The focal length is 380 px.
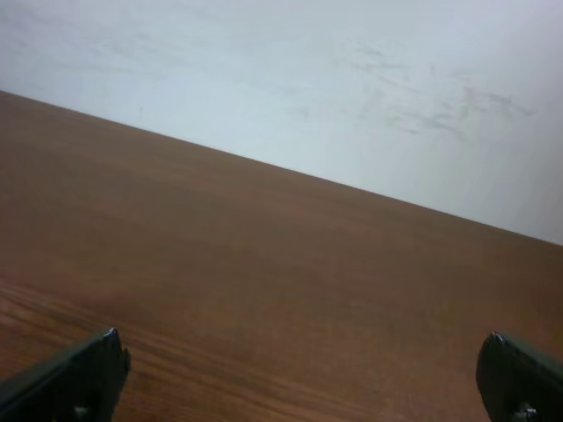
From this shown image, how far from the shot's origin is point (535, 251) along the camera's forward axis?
56.5 cm

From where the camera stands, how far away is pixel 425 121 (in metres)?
0.560

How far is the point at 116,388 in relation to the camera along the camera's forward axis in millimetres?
94

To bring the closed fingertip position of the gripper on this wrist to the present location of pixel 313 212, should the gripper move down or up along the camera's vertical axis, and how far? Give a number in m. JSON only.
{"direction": "up", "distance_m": 0.032}

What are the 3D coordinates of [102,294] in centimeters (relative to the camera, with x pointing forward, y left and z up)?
(32.7, 15.0, -7.1)

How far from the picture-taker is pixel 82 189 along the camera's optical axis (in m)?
0.463

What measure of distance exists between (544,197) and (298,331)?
19.04 inches

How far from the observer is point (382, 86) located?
55.1 cm

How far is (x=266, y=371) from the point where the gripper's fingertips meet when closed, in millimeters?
216

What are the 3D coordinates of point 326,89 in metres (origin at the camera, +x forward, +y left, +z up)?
(0.569, -0.069, 0.183)

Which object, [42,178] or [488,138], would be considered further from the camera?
[488,138]

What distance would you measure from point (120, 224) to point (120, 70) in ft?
1.063

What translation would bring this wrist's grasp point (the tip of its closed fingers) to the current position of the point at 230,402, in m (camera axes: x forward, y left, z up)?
(0.169, 0.040, -0.098)

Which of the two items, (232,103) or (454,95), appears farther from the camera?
(232,103)

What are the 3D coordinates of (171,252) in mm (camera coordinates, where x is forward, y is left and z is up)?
(393, 110, -42)

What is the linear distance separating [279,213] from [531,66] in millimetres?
400

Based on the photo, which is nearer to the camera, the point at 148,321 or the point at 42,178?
the point at 148,321

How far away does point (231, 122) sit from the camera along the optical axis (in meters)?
0.621

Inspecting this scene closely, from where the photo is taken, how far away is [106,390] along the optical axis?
88mm

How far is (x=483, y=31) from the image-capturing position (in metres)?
0.493

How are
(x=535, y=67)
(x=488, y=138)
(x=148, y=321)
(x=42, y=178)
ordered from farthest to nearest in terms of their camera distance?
(x=488, y=138) > (x=535, y=67) > (x=42, y=178) > (x=148, y=321)

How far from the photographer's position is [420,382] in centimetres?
30.8

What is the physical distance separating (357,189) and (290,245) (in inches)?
8.79

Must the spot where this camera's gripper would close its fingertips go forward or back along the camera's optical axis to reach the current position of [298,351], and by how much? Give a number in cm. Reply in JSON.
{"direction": "forward", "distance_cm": 21.8}

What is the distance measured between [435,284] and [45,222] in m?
0.428

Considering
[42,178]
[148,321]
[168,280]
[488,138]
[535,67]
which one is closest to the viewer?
[148,321]

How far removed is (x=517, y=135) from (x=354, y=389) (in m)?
0.461
